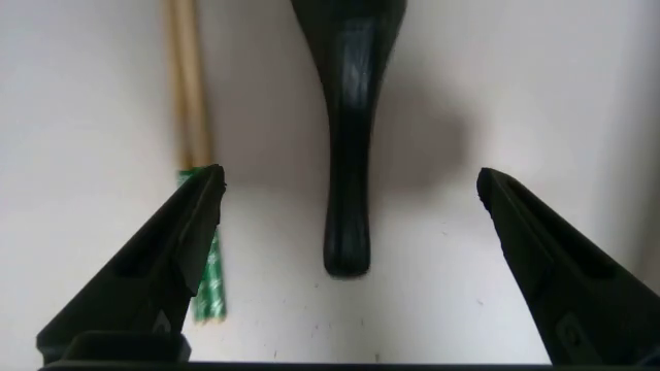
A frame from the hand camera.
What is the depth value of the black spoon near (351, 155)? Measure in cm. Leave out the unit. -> 14.2
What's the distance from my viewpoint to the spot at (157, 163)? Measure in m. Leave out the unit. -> 0.154
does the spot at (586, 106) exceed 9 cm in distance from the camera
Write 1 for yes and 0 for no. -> 1
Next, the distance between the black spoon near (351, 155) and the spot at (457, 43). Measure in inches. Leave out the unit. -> 2.7
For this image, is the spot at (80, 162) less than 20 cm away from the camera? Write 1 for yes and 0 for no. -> 1
